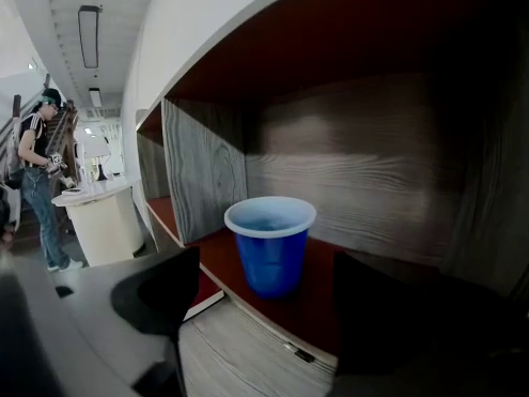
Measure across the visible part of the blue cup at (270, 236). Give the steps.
Real size: about 9.5 cm
Edges: (270, 196), (270, 298)
Size in pixels = 298 - 196 = 102 px
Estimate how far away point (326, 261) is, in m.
0.164
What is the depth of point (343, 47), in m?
0.097
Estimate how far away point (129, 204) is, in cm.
112.5
